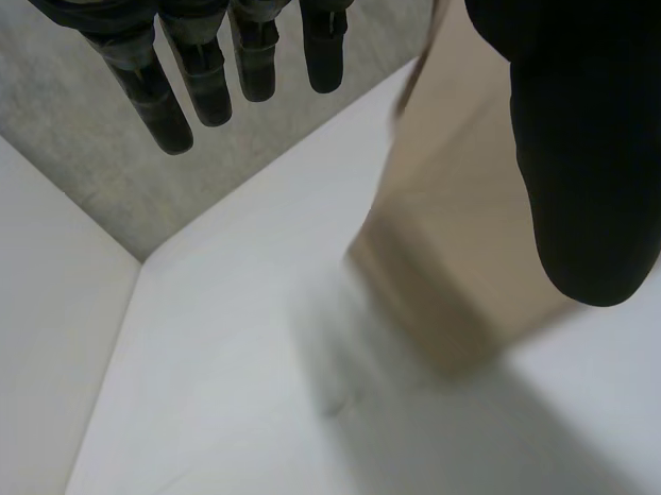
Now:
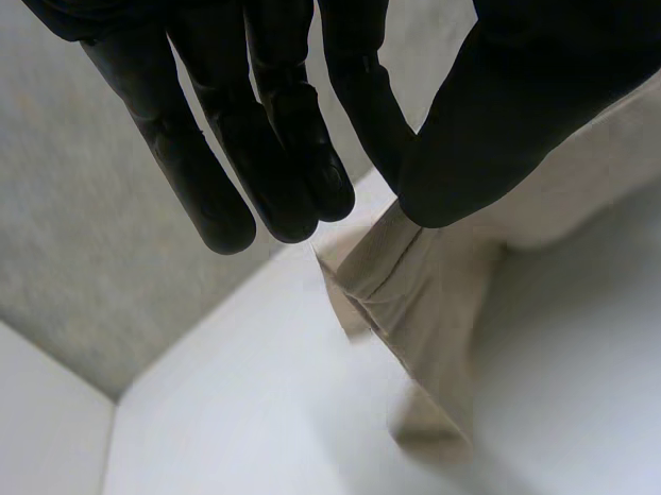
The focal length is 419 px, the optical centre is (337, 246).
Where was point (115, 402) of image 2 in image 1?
[141, 262]
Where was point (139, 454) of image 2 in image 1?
[155, 305]
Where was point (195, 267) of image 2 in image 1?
[228, 133]
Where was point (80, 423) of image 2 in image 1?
[102, 272]
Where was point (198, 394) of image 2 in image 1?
[217, 256]
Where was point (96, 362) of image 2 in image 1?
[123, 221]
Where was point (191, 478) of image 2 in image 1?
[199, 328]
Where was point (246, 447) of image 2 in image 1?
[256, 303]
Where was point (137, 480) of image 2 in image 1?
[149, 327]
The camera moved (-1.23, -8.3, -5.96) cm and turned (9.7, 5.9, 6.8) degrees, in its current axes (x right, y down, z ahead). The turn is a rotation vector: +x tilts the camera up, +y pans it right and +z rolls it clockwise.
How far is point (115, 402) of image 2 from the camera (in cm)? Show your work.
Match in image 1: (141, 262)
Lens distortion: small
Corrected for the turn = (141, 262) rotated by (-9.7, -5.9, -6.8) degrees = (87, 365)
Disparity in y = 365 - 402 = -37 px
Pixels from centre = 365 - 246 = 119 px
Depth = (focal length × move down - pixels from centre × move ahead) / disparity = (419 × (-8.3) - 119 × (-5.96)) / (-37) = (-3477.7 - (-709.24)) / (-37) = -2768.46 / (-37) = 74.8 cm
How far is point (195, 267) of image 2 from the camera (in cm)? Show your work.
Match in image 1: (228, 133)
Lens distortion: small
Corrected for the turn = (228, 133) rotated by (-9.7, -5.9, -6.8) degrees = (176, 220)
Disparity in y = 220 - 267 = -47 px
Pixels from centre = 220 - 246 = -26 px
Depth = (focal length × move down - pixels from centre × move ahead) / disparity = (419 × (-8.3) - (-26) × (-5.96)) / (-47) = (-3477.7 - 154.96) / (-47) = -3632.66 / (-47) = 77.3 cm
